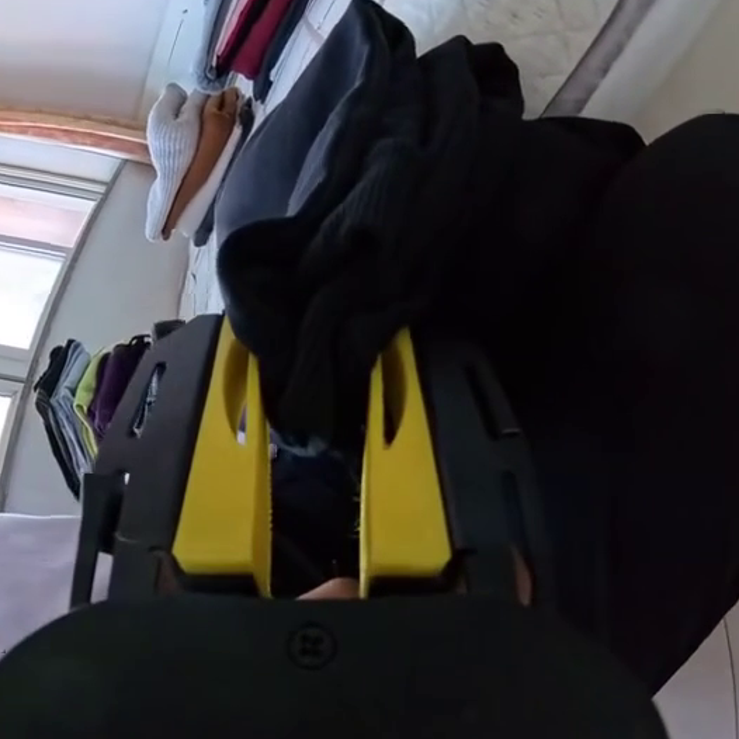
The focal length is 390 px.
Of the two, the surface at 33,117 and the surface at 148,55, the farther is the surface at 148,55.
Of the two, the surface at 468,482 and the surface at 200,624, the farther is the surface at 468,482.
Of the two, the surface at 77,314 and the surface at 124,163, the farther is the surface at 124,163.
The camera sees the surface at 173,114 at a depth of 0.64 m.
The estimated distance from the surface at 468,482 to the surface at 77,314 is 1.68 m.
